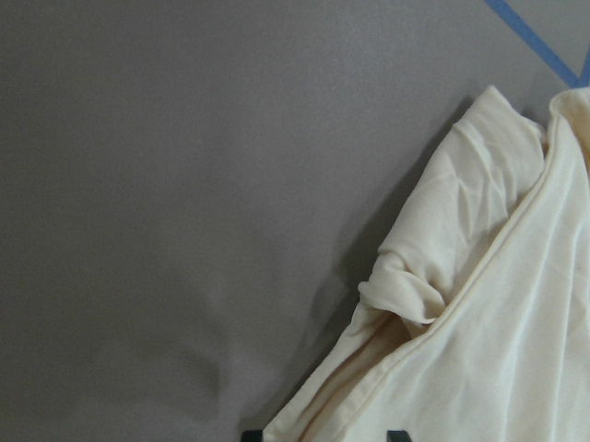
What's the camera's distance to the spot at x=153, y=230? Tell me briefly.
Roughly 6.2 inches.
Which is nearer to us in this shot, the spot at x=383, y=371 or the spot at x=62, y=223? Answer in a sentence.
The spot at x=62, y=223 is the nearer one.
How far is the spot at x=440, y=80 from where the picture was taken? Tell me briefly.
Roughly 8.5 inches from the viewpoint.
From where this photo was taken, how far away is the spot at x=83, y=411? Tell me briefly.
5.8 inches, roughly.
